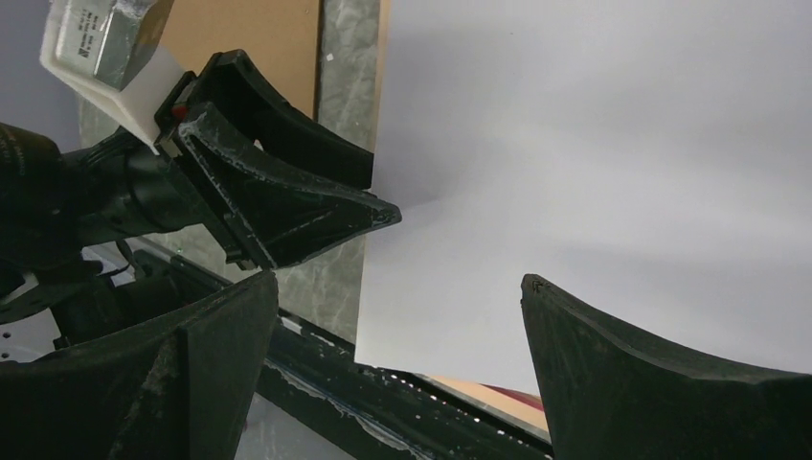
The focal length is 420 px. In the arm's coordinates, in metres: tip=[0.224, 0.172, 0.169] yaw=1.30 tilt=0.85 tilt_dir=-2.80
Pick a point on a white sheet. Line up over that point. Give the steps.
White sheet: pixel (593, 158)
Going straight down, the gripper lands at: (537, 214)
Error right in the picture ≈ 0.031 m
Error up in the picture ≈ 0.038 m
Picture right, in the arm's axes = (cos(yaw), sin(yaw)) = (cos(1.30), sin(1.30)) = (0.267, 0.964)
Picture up, in the arm's axes = (-sin(yaw), cos(yaw)) = (-0.964, 0.267)
Move = error right * picture right + error up * picture up = 0.031 * (0.267, 0.964) + 0.038 * (-0.964, 0.267) = (-0.028, 0.040) m
Target = tip + move = (0.224, 0.172) + (-0.028, 0.040) = (0.196, 0.212) m
Distance to move = sqrt((-0.028)^2 + 0.040^2) = 0.049 m
Already lined up (within 0.02 m)? 0.049 >= 0.02, so no
